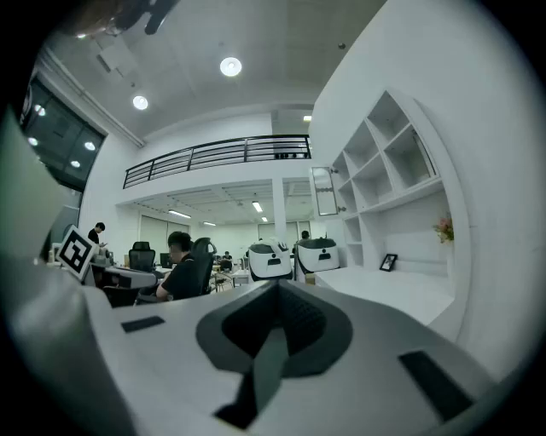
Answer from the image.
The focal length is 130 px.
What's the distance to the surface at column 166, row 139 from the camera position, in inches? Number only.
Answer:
130.3
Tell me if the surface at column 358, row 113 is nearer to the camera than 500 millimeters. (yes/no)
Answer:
No
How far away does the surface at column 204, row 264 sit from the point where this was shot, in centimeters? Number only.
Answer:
98.9
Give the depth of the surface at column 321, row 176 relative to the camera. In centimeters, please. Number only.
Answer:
133.9
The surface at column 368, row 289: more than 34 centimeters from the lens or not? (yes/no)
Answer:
Yes
